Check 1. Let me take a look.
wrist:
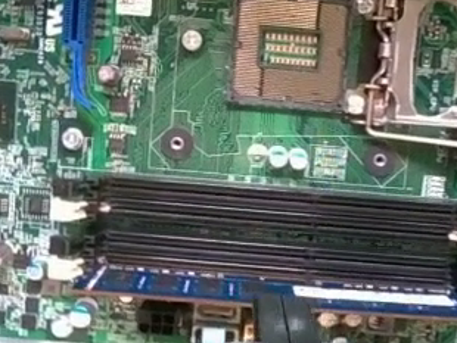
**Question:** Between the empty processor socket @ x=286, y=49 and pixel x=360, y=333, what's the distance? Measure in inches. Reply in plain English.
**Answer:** The segment joining the empty processor socket @ x=286, y=49 and pixel x=360, y=333 has a length of 4.3 inches.

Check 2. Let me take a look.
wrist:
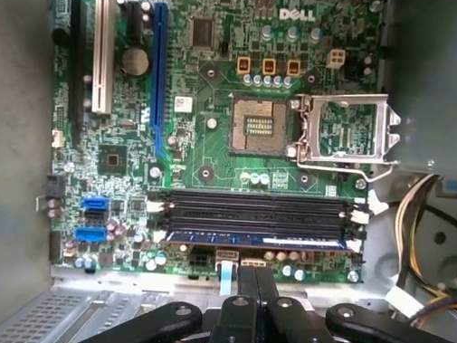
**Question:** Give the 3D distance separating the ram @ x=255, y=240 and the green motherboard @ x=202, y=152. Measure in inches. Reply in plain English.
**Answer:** Measured point to point, the ram @ x=255, y=240 and the green motherboard @ x=202, y=152 are 3.0 inches apart.

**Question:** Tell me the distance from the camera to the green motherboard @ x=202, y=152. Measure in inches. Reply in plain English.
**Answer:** Relative to the camera, the green motherboard @ x=202, y=152 sits at a depth of 10.7 inches.

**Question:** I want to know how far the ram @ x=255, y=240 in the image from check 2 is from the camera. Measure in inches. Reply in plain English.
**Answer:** Seen from the camera, the ram @ x=255, y=240 in the image from check 2 lies at a depth of 10.2 inches.

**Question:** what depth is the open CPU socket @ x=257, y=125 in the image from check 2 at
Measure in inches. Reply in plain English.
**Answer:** Relative to the camera, the open CPU socket @ x=257, y=125 in the image from check 2 sits at a depth of 10.6 inches.

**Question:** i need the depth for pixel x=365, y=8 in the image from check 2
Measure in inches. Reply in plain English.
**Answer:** Pixel x=365, y=8 in the image from check 2 lies at roughly 10.4 inches from the camera.

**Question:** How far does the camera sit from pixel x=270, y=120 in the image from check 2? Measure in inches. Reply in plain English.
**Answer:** Relative to the camera, pixel x=270, y=120 in the image from check 2 sits at a depth of 10.6 inches.

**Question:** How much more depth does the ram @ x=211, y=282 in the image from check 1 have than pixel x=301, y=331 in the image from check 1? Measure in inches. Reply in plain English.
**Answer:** Relative to pixel x=301, y=331 in the image from check 1, the ram @ x=211, y=282 in the image from check 1 is further back by 2.2 inches.

